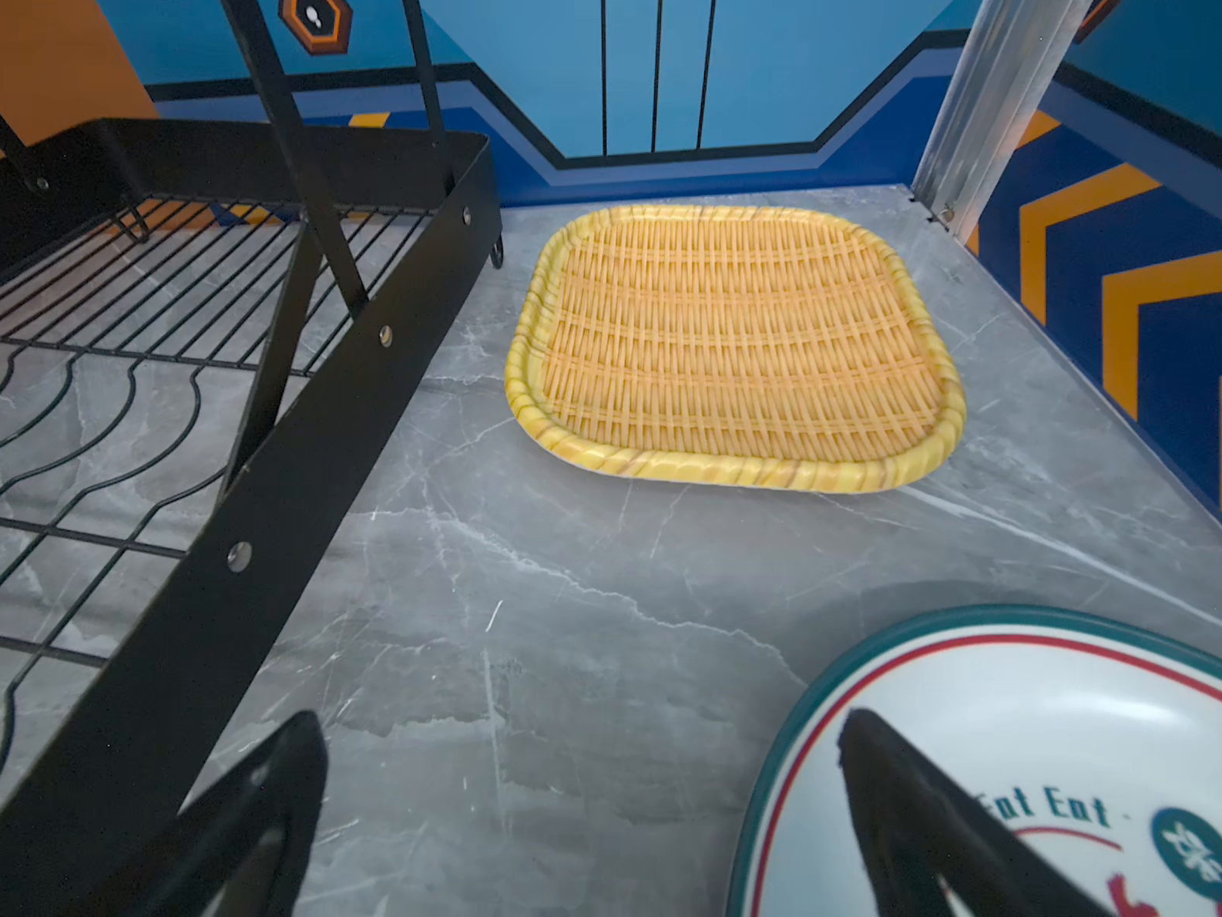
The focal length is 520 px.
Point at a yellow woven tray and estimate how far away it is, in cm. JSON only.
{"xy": [730, 347], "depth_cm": 27.3}
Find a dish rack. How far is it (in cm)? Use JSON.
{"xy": [216, 267], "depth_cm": 34.5}
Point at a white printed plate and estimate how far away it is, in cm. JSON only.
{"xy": [1151, 764], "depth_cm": 14.9}
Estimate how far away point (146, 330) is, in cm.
31.0
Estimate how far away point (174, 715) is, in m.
0.139
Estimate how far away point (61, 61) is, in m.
0.349
